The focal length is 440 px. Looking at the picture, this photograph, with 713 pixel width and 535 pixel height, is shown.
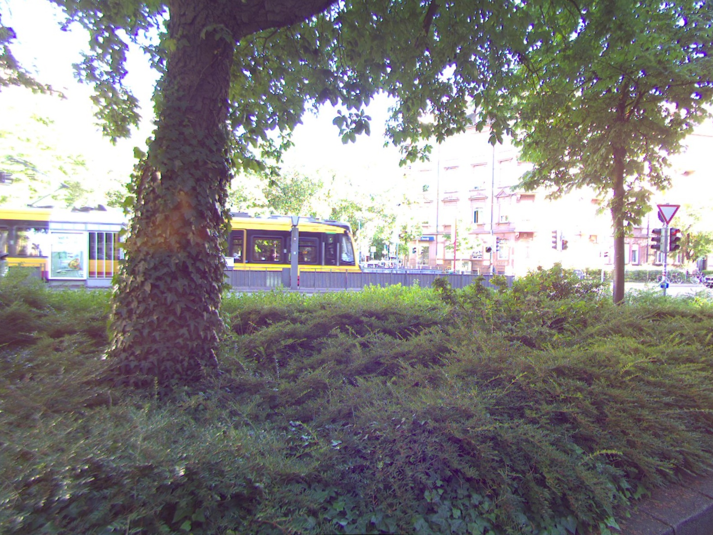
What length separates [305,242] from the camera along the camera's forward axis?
860 inches

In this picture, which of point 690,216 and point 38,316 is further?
point 690,216

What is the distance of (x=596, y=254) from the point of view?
4564 cm

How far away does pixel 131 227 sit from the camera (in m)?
3.36

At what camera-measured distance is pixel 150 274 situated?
3290 millimetres

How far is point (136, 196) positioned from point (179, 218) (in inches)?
13.9

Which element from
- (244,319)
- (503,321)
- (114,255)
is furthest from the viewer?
(244,319)

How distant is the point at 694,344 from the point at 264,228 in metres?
19.0

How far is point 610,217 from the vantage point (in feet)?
31.3

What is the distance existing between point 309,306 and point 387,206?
106ft

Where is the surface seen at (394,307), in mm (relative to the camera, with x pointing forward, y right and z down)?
(5977, 519, 528)

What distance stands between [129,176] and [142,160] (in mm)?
328

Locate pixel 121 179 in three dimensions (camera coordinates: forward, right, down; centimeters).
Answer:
(343, -180, -65)

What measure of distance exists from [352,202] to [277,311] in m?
34.7

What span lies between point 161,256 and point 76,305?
331 centimetres

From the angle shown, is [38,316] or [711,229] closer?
[38,316]

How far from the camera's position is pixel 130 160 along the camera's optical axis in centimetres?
363

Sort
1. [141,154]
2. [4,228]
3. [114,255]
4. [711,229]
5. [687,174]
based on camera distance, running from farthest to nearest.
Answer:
[687,174]
[711,229]
[4,228]
[141,154]
[114,255]

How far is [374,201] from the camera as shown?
121ft

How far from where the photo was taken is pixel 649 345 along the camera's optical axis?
4.17 meters

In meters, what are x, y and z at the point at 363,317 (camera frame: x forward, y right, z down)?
(5.16, 0.09, 0.57)

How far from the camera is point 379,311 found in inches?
225

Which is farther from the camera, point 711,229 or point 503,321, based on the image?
point 711,229
